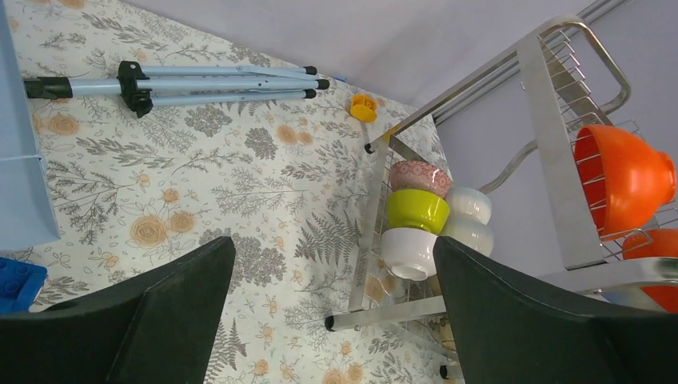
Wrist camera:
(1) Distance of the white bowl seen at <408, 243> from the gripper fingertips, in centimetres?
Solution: 40.4 centimeters.
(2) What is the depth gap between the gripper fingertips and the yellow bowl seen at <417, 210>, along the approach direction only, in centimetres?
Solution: 26.6 centimeters.
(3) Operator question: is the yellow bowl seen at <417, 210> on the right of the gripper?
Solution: Yes.
